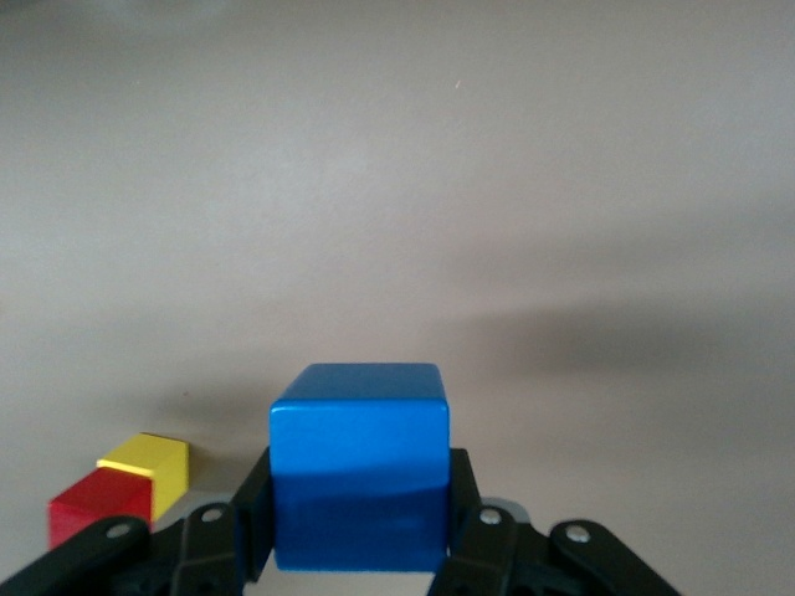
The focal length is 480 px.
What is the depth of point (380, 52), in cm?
33.6
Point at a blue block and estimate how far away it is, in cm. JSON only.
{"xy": [360, 431], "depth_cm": 13.1}
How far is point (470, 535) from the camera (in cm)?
10.7
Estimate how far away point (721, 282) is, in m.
0.332
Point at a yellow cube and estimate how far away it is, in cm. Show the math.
Location: (158, 458)
Endpoints: (128, 440), (182, 493)
Apparent span = sqrt((182 - 128)^2 + (493 - 440)^2) = 76 px
Physical span: about 6.6 cm
Distance from the camera = focal length * physical span / apparent span = 480 * 6.6 / 76 = 41.7 cm
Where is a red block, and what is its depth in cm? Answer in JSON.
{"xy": [108, 491], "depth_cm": 36.2}
